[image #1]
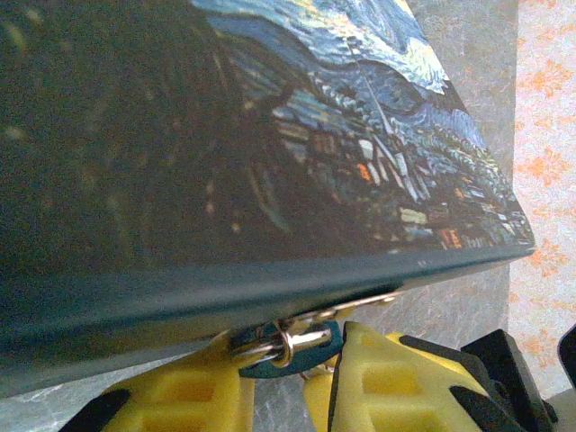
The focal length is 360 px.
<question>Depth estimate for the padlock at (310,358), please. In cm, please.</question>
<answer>7.9 cm</answer>
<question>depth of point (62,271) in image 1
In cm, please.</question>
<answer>3.4 cm</answer>
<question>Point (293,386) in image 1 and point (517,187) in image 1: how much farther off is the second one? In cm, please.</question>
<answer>37.1 cm</answer>
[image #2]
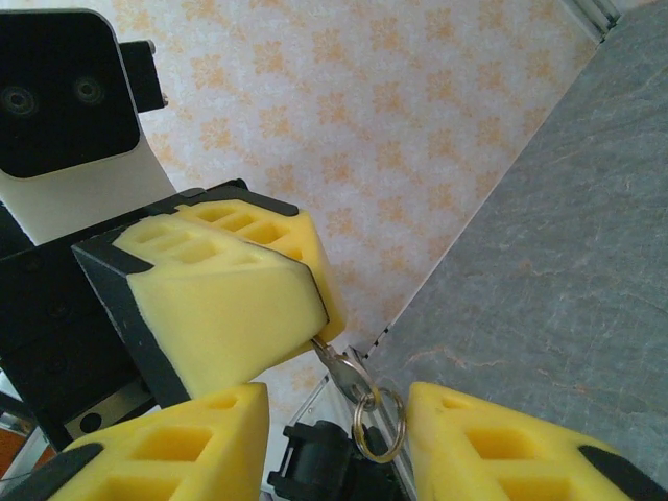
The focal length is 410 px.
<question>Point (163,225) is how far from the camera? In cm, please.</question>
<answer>11.1 cm</answer>
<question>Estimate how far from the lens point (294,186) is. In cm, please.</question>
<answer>68.2 cm</answer>
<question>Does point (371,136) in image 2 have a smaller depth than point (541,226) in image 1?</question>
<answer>no</answer>
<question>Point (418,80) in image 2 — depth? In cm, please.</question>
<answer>67.7 cm</answer>
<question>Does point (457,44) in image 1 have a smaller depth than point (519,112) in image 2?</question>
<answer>yes</answer>
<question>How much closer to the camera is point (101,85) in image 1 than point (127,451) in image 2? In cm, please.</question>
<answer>2.1 cm</answer>
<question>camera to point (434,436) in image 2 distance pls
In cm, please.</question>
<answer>7.1 cm</answer>
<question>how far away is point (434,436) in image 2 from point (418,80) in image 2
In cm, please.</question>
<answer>69.0 cm</answer>
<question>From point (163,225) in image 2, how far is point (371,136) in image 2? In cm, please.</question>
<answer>61.0 cm</answer>
